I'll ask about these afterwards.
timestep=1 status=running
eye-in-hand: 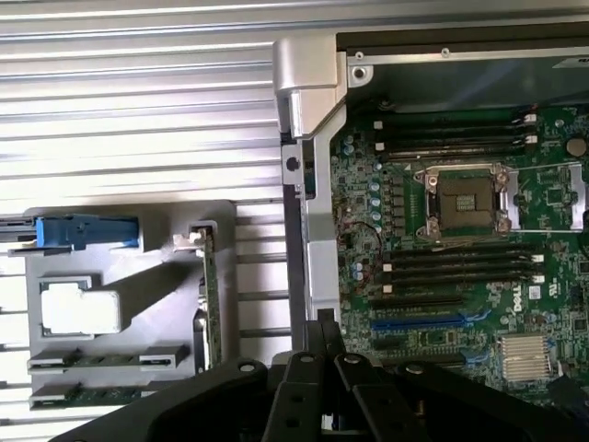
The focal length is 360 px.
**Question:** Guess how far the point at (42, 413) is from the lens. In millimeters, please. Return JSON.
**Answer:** {"result_mm": 383}

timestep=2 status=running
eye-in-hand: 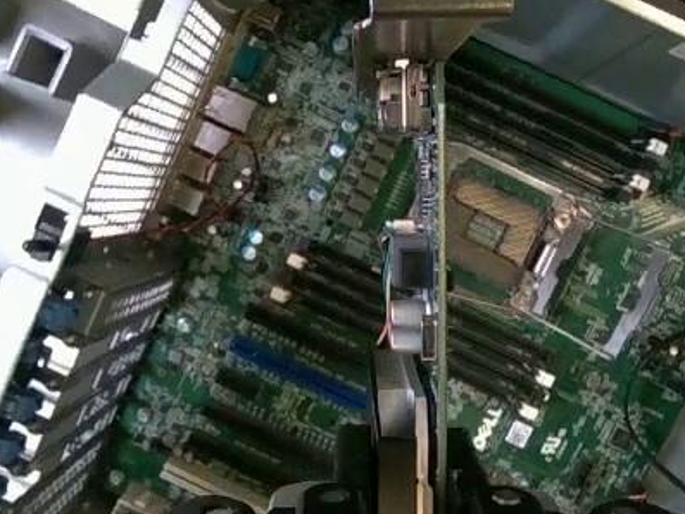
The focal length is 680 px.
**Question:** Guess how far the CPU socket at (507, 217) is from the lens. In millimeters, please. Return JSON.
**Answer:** {"result_mm": 367}

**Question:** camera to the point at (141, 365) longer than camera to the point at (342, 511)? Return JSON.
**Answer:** {"result": true}

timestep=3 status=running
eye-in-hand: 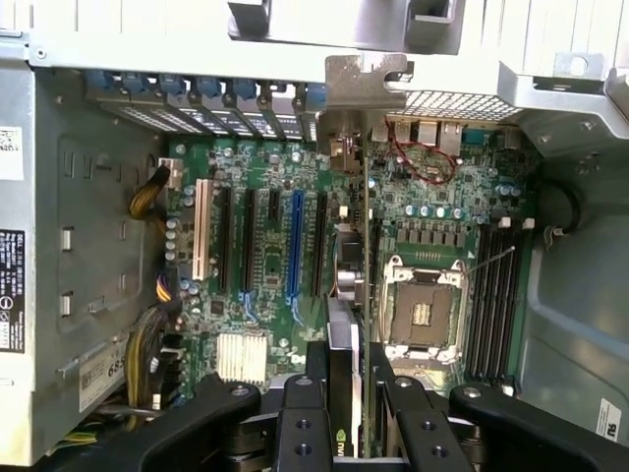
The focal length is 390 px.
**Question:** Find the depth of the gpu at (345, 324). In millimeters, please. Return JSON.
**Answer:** {"result_mm": 140}

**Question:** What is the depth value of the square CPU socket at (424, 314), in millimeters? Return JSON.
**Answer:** {"result_mm": 341}

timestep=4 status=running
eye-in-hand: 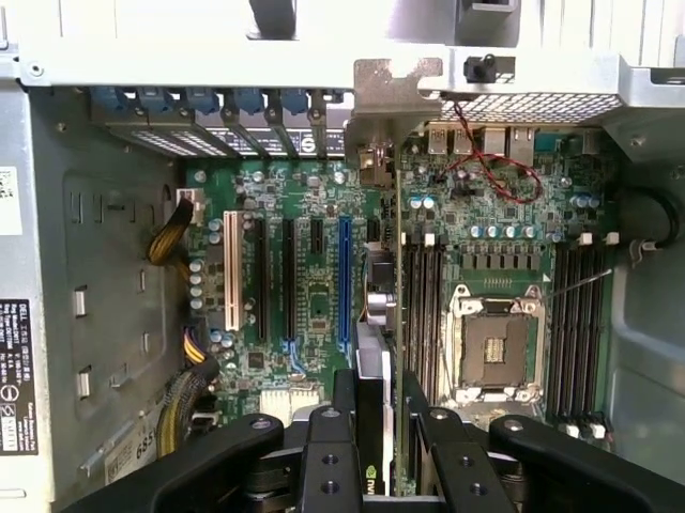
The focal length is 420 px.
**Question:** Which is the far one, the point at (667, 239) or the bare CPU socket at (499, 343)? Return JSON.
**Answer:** {"result": "bare CPU socket at (499, 343)"}

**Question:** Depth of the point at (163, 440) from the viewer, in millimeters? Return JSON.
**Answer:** {"result_mm": 234}

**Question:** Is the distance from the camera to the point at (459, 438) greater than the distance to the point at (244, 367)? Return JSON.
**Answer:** {"result": false}

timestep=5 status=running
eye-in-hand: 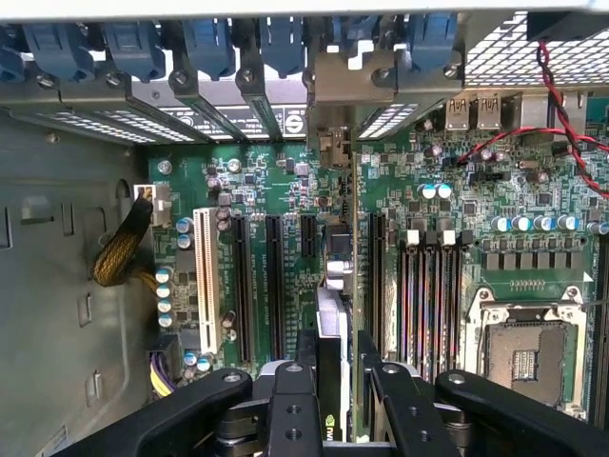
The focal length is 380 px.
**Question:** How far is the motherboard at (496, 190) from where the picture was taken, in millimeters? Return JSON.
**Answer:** {"result_mm": 225}

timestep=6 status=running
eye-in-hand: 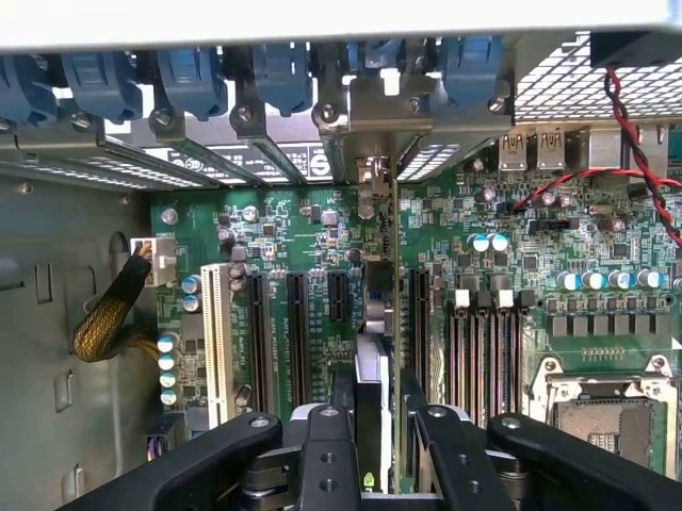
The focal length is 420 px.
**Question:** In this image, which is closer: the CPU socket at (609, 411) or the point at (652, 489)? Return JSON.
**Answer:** {"result": "point at (652, 489)"}

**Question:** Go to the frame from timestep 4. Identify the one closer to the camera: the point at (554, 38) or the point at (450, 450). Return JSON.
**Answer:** {"result": "point at (450, 450)"}

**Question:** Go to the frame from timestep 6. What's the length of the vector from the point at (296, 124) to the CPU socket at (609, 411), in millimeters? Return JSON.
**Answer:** {"result_mm": 217}

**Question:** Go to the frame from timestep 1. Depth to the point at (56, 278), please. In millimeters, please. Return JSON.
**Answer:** {"result_mm": 361}

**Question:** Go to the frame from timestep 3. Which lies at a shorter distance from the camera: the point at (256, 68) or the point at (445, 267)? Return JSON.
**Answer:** {"result": "point at (256, 68)"}

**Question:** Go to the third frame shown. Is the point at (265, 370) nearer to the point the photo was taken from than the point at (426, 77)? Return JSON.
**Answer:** {"result": false}

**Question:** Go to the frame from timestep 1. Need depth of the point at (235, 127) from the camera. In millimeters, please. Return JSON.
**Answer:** {"result_mm": 373}

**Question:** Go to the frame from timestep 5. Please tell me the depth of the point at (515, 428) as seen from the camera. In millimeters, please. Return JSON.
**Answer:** {"result_mm": 83}

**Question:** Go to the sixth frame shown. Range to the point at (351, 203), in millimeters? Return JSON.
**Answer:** {"result_mm": 212}

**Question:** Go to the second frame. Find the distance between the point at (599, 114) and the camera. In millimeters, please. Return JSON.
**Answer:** {"result_mm": 359}

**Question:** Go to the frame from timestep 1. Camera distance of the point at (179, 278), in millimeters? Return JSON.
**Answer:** {"result_mm": 373}

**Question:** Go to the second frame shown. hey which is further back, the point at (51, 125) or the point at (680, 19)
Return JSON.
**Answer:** {"result": "point at (51, 125)"}

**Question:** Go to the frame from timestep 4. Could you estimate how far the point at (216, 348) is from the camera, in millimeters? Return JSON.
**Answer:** {"result_mm": 305}

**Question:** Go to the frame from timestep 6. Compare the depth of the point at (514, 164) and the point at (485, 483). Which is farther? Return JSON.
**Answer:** {"result": "point at (514, 164)"}

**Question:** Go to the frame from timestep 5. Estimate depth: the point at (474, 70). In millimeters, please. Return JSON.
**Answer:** {"result_mm": 157}

